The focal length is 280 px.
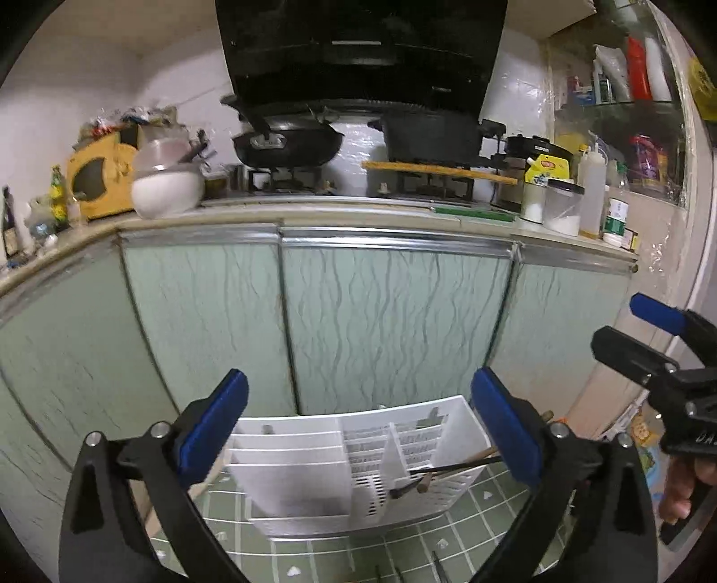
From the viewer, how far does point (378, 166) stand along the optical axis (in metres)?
0.579

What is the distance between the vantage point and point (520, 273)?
47.2 centimetres

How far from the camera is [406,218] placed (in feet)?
1.514

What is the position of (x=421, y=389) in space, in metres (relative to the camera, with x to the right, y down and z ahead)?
(0.152, 0.221, 0.624)

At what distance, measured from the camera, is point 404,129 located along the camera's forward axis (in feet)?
2.014

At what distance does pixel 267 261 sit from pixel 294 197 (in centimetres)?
14.9

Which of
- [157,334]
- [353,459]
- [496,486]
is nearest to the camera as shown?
[353,459]

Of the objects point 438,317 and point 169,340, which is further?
point 169,340

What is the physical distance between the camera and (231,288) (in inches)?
20.85

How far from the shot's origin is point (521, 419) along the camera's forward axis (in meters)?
0.071

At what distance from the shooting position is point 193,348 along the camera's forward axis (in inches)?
23.93

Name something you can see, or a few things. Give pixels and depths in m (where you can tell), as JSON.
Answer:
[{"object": "green tiled floor", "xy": [403, 552]}, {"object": "cabinet doors", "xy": [386, 323], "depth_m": 0.549}]

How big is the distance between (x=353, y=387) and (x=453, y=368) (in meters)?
0.239

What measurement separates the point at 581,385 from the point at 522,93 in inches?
43.69

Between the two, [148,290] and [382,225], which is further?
[148,290]

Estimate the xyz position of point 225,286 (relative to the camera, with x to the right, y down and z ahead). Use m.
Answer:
(-0.276, -0.021, 0.528)

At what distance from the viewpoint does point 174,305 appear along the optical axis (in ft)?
1.819

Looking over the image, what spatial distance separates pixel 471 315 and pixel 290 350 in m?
0.396
